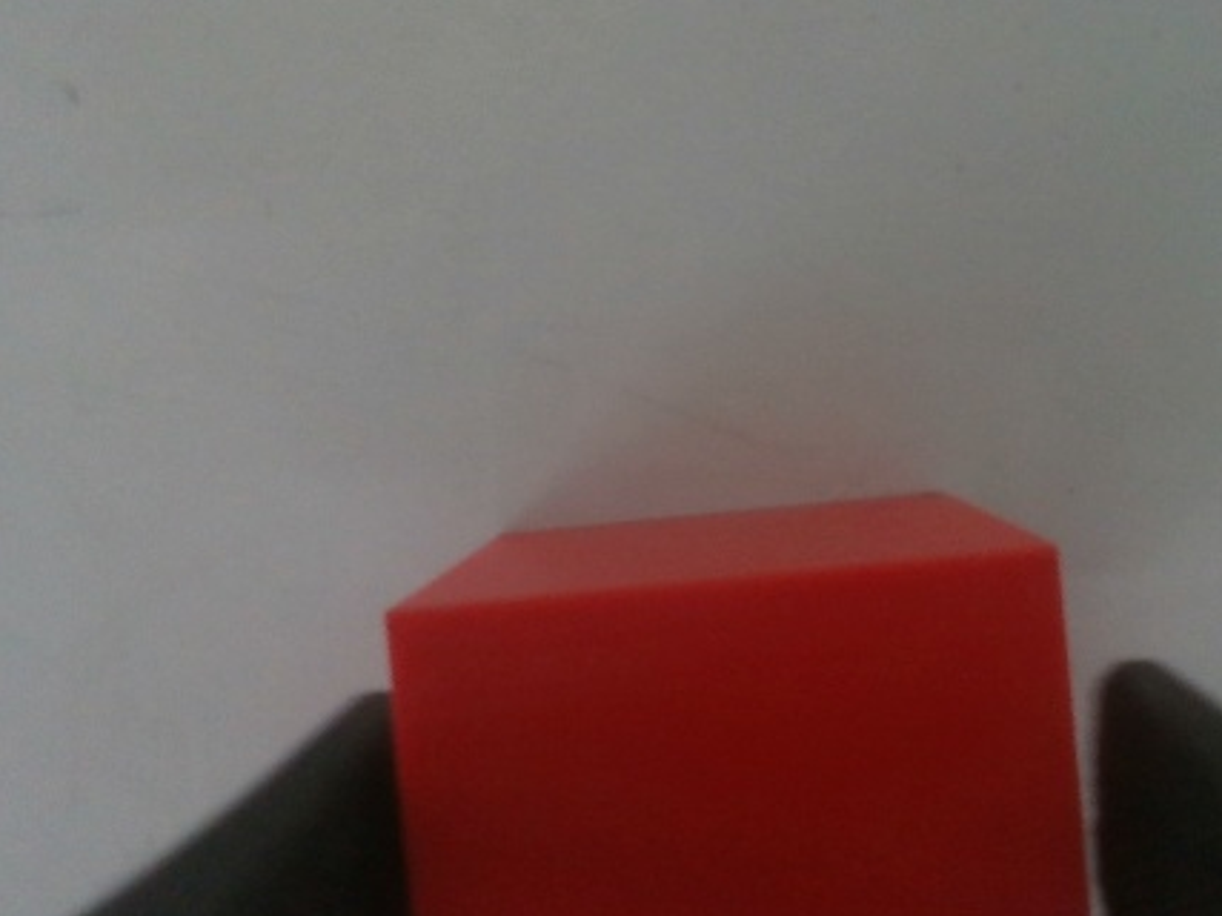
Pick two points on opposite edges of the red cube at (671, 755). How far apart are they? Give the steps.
Physical size ≈ 5.3 cm
Edges: (402, 777), (1072, 723)
Apparent size = √((1072 - 402)² + (777 - 723)²) = 672 px
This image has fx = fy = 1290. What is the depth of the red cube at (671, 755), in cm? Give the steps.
Depth = focal length × physical size / apparent size = 1290 × 5.3 / 672 = 10.2 cm
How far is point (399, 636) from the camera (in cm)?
10.1
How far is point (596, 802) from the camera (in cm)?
10.0
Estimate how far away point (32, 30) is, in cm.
14.6
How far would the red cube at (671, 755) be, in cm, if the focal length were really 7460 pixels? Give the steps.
Depth = focal length × physical size / apparent size = 7460 × 5.3 / 672 = 58.8 cm
